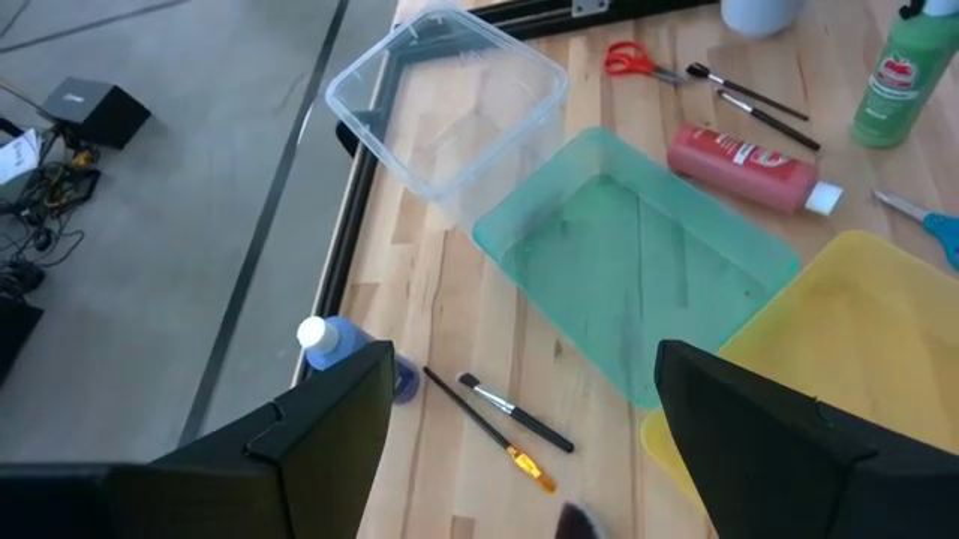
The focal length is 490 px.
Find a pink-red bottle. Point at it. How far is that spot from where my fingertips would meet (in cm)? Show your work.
Where the fingertips would meet: at (528, 358), depth ≈ 11.0 cm
Pink-red bottle: at (770, 178), depth ≈ 46.0 cm
Forward = object depth − fingertip depth = 46.0 − 11.0 = 35.0 cm
Right of the fingertips ≈ 26.4 cm
Down from the fingertips ≈ -11.0 cm
Straight-line distance = √(forward² + right² + down²) = √(35.0² + 26.4² + (-11.0)²) = 45.2 cm
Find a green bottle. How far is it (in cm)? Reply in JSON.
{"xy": [917, 54], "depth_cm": 39.0}
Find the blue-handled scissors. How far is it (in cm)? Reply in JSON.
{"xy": [934, 222], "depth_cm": 43.3}
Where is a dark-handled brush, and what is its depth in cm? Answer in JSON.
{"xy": [468, 379], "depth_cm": 50.7}
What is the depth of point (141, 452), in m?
1.714
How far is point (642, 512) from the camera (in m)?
0.411
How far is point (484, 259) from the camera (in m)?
0.575
